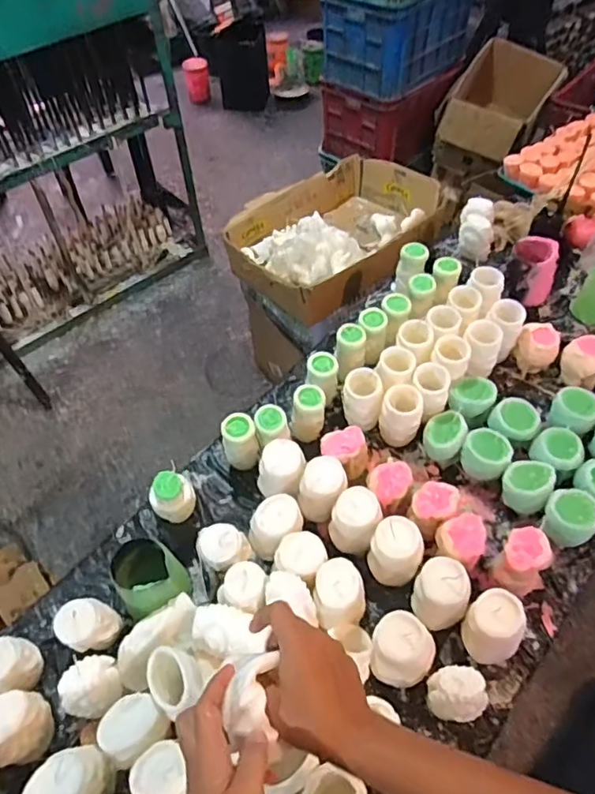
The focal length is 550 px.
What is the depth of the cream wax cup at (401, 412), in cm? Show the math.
Edge pixels: (408, 383), (395, 448)
Physical span: about 10.6 cm
Span in the image = sqrt((408 - 395)^2 + (448 - 383)^2) = 66 px
Depth = focal length * physical span / span in the image = 550 * 10.6 / 66 = 88.3 cm
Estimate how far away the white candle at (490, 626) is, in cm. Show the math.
Edge pixels: (493, 588), (493, 665)
Physical span: about 9.4 cm
Span in the image = 665 - 588 = 77 px
Depth = focal length * physical span / span in the image = 550 * 9.4 / 77 = 67.1 cm
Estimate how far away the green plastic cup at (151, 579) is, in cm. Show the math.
Edge pixels: (131, 540), (164, 606)
Physical span: about 10.1 cm
Span in the image = sqrt((164 - 131)^2 + (606 - 540)^2) = 74 px
Depth = focal length * physical span / span in the image = 550 * 10.1 / 74 = 75.1 cm
